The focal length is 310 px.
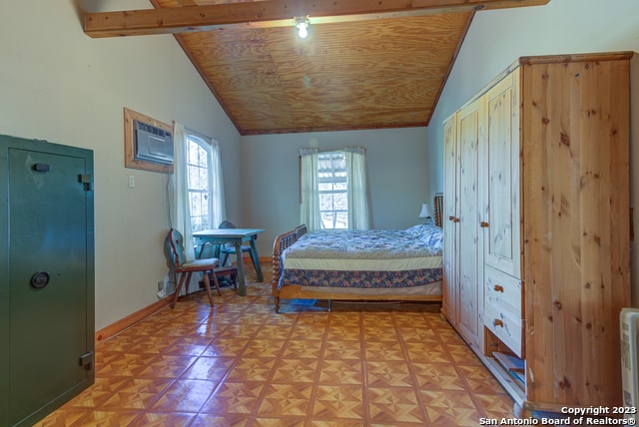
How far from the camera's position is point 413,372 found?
2064 mm

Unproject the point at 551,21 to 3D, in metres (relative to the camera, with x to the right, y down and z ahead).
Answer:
(1.62, -1.35, 2.16)

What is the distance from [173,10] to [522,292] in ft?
10.2

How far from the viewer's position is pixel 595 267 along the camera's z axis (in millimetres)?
1555

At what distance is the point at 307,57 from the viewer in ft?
13.8

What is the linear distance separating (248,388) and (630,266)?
2191 mm

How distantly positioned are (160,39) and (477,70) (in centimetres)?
360

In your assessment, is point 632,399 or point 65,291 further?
point 65,291

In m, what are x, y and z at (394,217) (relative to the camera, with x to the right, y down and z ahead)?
(1.43, 0.09, 5.84)

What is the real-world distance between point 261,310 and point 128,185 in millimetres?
1833

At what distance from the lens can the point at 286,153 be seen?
239 inches

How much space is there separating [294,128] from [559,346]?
5.21 metres

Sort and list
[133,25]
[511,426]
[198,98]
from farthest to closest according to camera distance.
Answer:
[198,98] → [133,25] → [511,426]

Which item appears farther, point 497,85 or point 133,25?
point 133,25

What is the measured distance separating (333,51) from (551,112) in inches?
125

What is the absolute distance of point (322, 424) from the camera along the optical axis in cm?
159

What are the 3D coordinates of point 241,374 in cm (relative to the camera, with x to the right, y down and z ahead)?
(-53, 108, 207)

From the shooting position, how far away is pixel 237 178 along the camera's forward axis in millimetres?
5875

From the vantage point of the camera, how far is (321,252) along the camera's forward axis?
3236mm

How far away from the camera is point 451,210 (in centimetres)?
274

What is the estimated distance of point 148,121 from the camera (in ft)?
10.8

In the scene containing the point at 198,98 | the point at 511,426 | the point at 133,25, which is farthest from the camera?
the point at 198,98

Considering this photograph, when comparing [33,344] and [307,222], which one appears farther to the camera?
[307,222]
